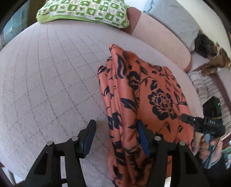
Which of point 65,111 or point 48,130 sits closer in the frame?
point 48,130

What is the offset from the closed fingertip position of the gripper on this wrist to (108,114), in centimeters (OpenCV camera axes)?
(-1.0, -0.9, 0.3)

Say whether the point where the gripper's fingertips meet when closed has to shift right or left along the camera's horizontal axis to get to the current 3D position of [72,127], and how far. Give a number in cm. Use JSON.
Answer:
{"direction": "left", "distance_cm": 5.8}

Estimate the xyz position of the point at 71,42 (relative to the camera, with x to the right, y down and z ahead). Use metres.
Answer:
(-0.129, -0.164, 0.200)

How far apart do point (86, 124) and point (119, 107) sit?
0.176ft

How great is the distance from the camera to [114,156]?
10.2 centimetres

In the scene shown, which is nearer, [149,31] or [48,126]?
[48,126]

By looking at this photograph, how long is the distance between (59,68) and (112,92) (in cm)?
12.1

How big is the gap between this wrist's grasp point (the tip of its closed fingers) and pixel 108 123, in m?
0.012

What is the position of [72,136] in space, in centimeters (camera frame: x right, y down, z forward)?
(-5.7, 5.2, 10.2)

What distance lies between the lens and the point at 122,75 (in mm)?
126

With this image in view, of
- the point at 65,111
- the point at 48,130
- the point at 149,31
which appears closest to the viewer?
the point at 48,130

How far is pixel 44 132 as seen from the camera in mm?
86

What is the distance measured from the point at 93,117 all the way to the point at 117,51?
0.117 meters

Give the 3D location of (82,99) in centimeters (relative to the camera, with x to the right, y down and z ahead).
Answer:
(-5.1, 0.3, 13.7)

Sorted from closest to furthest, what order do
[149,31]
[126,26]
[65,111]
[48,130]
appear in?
[48,130] < [65,111] < [126,26] < [149,31]

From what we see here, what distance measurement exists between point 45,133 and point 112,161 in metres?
0.100

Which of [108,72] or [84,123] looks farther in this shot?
[108,72]

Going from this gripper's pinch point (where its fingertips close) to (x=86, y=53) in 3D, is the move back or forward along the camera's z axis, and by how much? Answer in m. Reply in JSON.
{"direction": "forward", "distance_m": 0.065}

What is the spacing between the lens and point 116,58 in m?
0.134

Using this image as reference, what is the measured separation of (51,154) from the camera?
0.157 feet

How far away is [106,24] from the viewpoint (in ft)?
1.195

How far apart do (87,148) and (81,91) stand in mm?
97

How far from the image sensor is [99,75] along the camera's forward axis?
167 millimetres

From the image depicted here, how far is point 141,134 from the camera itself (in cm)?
9.4

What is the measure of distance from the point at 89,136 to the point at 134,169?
79 mm

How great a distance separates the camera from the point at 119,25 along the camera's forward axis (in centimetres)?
36.7
